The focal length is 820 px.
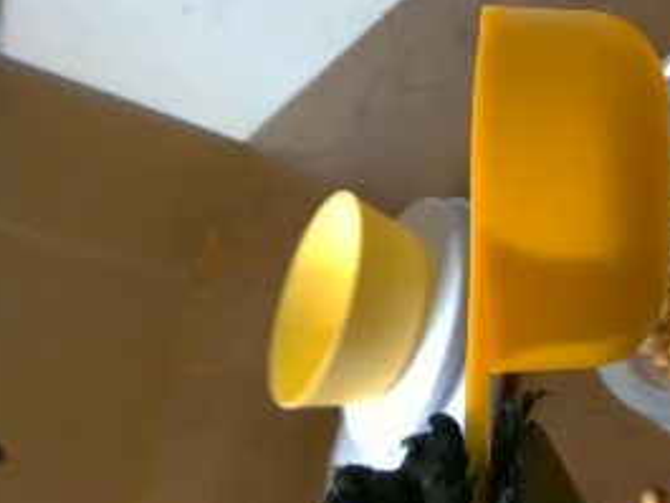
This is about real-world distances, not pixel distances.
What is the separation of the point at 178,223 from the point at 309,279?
74.6cm

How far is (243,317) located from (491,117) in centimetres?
84.1

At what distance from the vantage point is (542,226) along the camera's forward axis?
0.097 metres

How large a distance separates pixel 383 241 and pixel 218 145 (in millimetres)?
873

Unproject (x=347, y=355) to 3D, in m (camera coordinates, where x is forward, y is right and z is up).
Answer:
(0.401, 0.008, -0.049)

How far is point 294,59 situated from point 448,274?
598 millimetres

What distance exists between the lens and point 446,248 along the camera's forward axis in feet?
1.380

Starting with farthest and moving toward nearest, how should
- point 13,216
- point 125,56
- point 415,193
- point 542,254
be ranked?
point 13,216 → point 125,56 → point 415,193 → point 542,254

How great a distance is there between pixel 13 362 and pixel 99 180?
26.2 cm

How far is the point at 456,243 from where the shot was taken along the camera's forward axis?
16.37 inches

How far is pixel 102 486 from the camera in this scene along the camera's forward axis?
1145 millimetres

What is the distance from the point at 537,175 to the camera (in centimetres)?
9.8

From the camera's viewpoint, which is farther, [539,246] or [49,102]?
[49,102]

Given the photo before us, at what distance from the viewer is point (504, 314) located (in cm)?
9.8

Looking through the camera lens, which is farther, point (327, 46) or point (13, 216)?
point (13, 216)

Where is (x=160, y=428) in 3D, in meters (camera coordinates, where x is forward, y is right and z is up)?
(1.155, -0.226, -0.234)

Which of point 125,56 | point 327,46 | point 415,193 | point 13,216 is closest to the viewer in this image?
point 415,193

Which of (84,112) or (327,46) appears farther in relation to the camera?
(84,112)

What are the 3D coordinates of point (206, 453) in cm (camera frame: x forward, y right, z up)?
(89.6, -12.9, -20.9)

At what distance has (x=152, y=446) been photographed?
1.168 m

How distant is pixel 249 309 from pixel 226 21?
31.4cm

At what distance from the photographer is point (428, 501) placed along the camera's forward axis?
81 mm

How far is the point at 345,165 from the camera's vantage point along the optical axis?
0.766 metres
